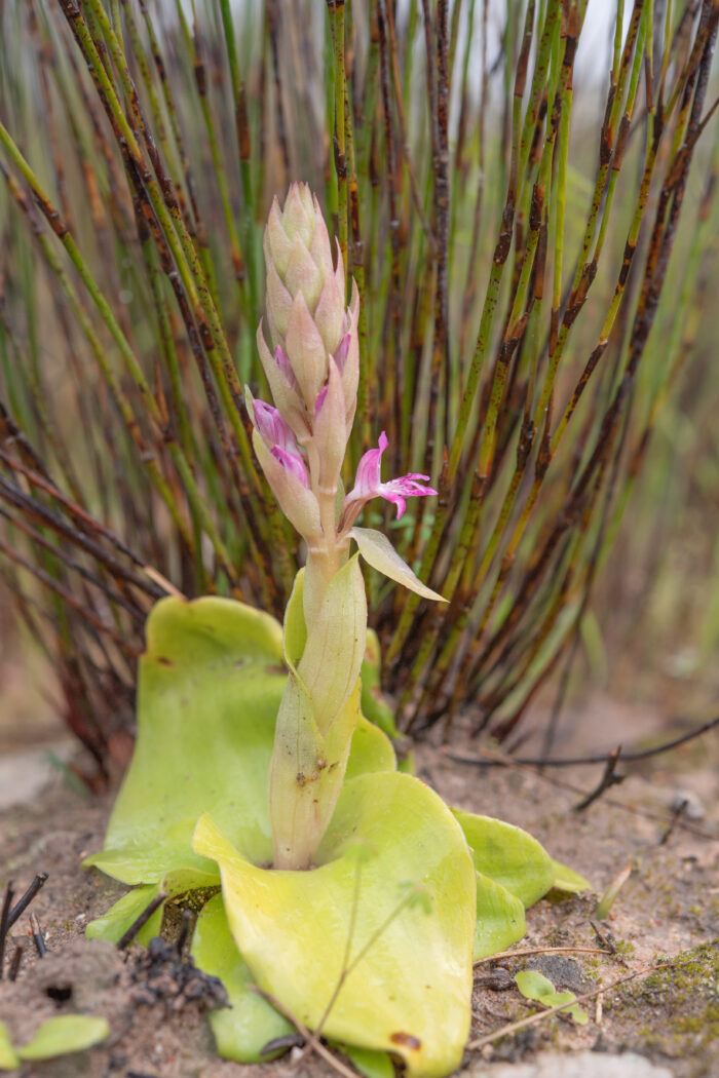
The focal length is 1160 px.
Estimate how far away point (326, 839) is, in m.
0.327
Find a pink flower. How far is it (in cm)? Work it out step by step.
Position in the image: (378, 488)
Endpoints: (343, 502), (428, 475)
Apparent size = √((428 − 343)² + (502 − 475)²) = 89 px
Physical size ≈ 2.2 cm
Depth = focal length × physical size ÷ apparent size = 1160 × 2.2 ÷ 89 = 28.7 cm
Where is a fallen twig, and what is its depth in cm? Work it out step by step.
Position in the image: (564, 1007)
Endpoints: (466, 1048), (674, 962)
Apparent size = √((674 − 466)² + (1048 − 962)²) = 225 px
Physical size ≈ 5.5 cm
Depth = focal length × physical size ÷ apparent size = 1160 × 5.5 ÷ 225 = 28.4 cm
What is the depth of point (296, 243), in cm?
27.7
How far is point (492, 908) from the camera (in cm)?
31.5
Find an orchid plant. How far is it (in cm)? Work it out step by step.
Position in the image: (317, 513)
Endpoints: (301, 185), (311, 858)
Apparent size = √((311 − 301)² + (858 − 185)²) = 673 px
Physical size ≈ 16.9 cm
Depth = focal length × physical size ÷ apparent size = 1160 × 16.9 ÷ 673 = 29.1 cm
